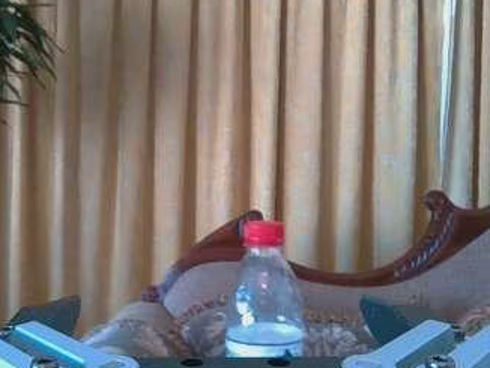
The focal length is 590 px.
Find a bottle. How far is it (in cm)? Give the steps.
Position in the image: (266, 292)
Edge pixels: (236, 290), (299, 290)
Size in the image = 299 - 236 = 63 px
Real size ≈ 5.2 cm
Distance from the camera = focal length * real size / size in the image = 590 * 5.2 / 63 = 48.7 cm
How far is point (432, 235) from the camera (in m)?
1.810
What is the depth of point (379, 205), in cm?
234.6
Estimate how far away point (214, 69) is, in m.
2.449
